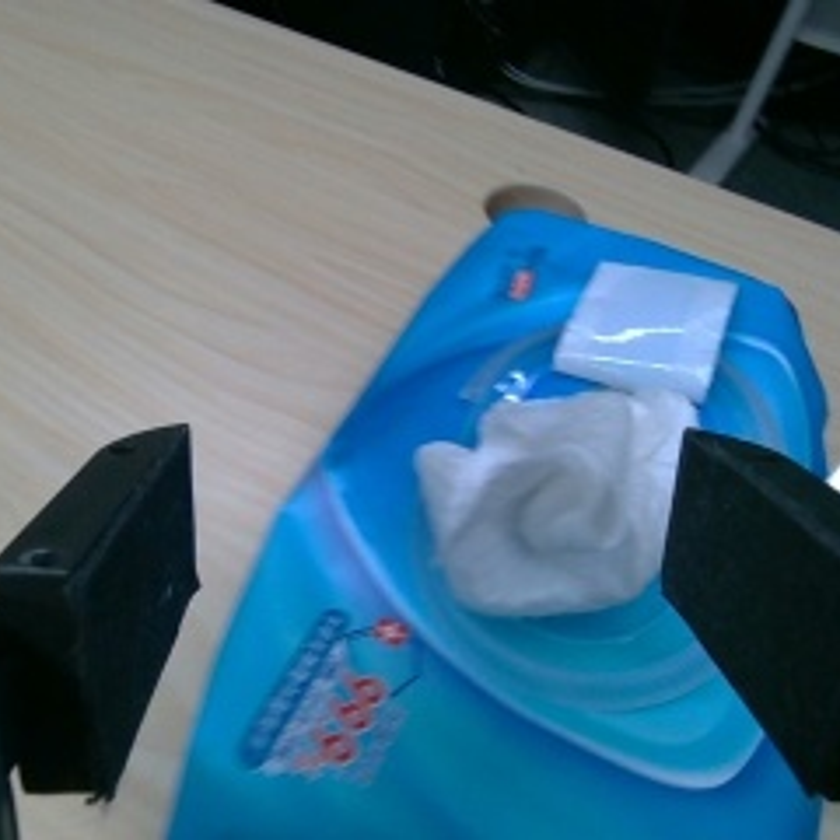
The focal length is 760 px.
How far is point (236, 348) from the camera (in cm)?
29.2
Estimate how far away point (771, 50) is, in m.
1.340
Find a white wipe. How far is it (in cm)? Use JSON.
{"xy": [544, 498], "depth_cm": 15.7}
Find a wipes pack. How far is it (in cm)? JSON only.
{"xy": [414, 715], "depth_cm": 14.9}
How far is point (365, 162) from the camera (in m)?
0.383
